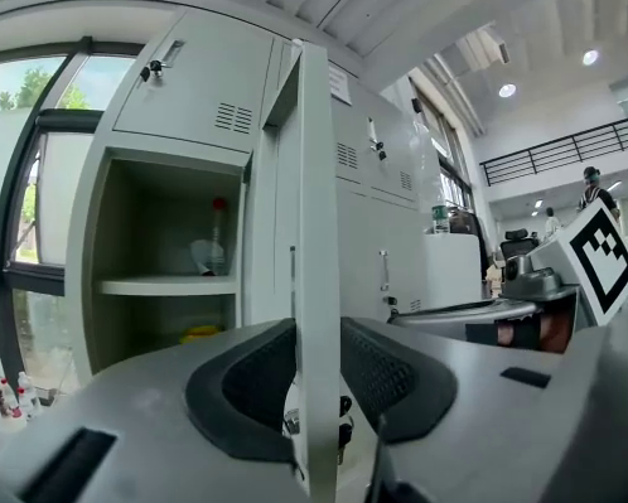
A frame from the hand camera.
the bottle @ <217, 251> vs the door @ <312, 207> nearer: the door
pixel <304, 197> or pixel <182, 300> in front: pixel <304, 197>
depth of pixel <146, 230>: 0.448 metres
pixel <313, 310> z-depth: 0.097 metres
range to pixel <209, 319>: 0.571 metres
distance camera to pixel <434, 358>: 0.054 metres
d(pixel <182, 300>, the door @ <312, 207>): 0.622 metres
